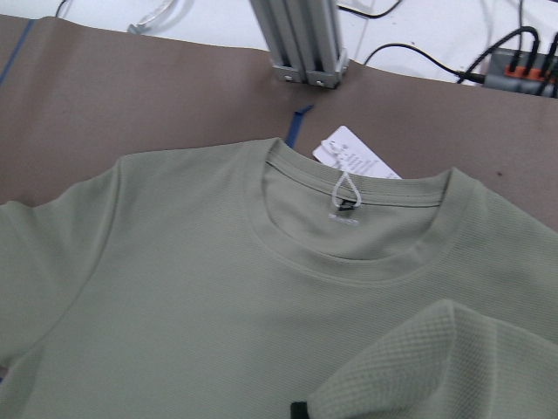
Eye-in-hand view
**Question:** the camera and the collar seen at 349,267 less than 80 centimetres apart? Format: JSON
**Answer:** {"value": true}

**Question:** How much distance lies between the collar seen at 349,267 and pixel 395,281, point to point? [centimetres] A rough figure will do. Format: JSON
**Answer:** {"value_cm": 4}

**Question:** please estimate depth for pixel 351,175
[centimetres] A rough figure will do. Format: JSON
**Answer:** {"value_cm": 37}

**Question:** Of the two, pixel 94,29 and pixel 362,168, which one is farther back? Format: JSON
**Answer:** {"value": "pixel 94,29"}

